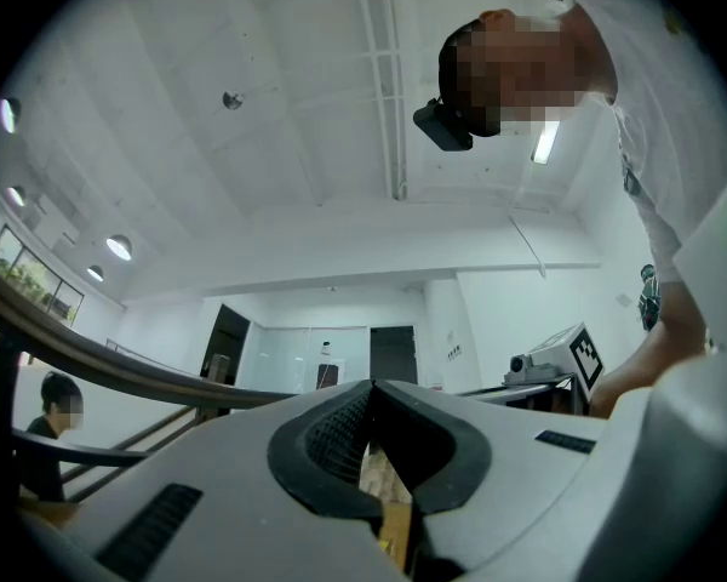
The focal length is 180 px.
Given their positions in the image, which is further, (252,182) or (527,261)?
(252,182)

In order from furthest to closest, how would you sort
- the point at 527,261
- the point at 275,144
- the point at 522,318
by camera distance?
the point at 275,144 > the point at 527,261 > the point at 522,318

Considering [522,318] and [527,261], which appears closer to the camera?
[522,318]

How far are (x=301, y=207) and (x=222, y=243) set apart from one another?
5.673 feet

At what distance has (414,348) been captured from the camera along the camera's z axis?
146.27 inches

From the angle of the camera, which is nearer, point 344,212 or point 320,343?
point 344,212

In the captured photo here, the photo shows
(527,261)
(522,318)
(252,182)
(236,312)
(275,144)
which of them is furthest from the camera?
(236,312)

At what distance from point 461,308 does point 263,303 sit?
444.3 centimetres

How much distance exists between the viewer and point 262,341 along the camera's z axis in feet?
13.79

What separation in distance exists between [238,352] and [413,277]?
4.34 m

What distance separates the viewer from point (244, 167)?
246.7 cm

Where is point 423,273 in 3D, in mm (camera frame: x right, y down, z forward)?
(714, -212, 2101)

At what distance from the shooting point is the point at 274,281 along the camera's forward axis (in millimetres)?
2378

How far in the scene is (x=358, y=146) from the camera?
228.8cm

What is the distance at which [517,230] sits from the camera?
2.09m

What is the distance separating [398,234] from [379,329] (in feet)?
7.84

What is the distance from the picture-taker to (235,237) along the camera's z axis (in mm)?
3058

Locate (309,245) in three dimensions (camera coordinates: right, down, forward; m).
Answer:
(-0.778, -0.655, 2.555)

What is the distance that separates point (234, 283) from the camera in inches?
98.37

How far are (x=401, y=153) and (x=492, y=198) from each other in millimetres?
1666

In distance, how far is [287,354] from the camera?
3962 mm

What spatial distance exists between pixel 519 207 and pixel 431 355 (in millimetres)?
3230

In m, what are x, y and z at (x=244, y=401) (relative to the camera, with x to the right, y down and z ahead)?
(-0.480, 0.438, 0.594)
